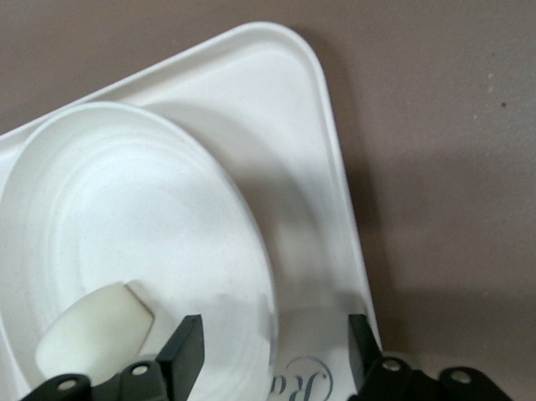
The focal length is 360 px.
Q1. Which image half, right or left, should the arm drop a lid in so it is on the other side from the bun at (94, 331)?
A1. right

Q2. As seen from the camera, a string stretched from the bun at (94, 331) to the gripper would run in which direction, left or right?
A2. right

